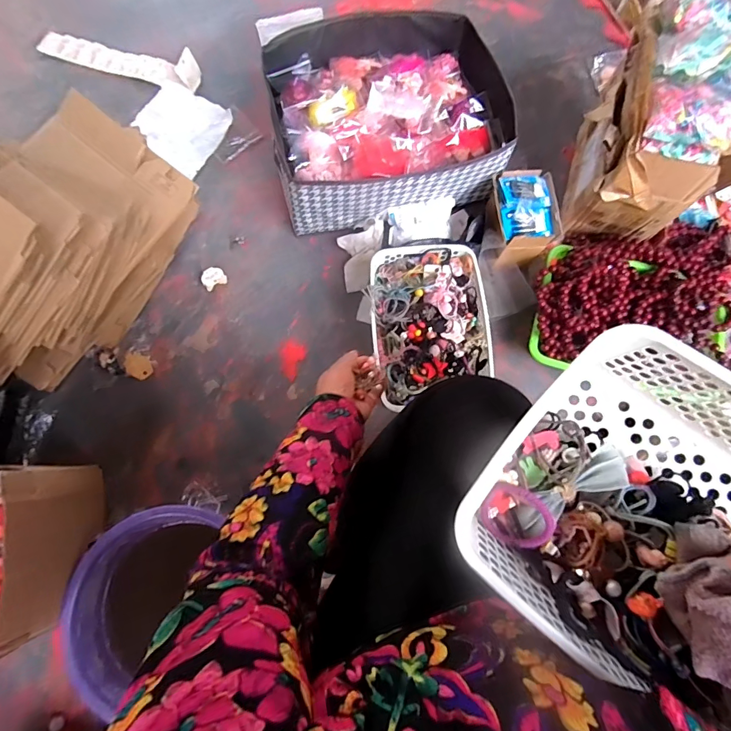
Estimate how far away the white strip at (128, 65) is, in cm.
95.0
